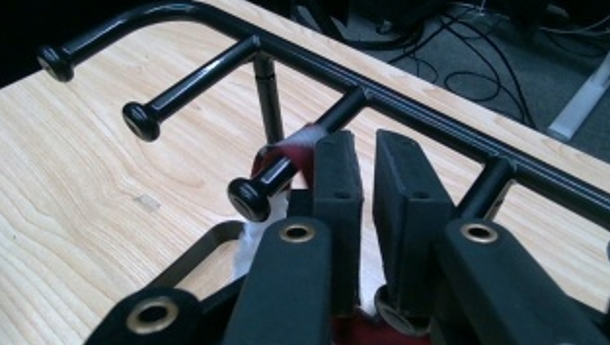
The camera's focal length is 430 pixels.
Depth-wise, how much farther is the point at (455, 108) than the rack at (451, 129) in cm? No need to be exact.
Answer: 29cm.
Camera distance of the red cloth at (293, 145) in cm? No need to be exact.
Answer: 10cm.
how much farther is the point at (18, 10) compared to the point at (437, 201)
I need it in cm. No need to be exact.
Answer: 76cm.
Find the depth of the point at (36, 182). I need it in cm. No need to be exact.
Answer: 36cm.
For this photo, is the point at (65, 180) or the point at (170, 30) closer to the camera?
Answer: The point at (65, 180).
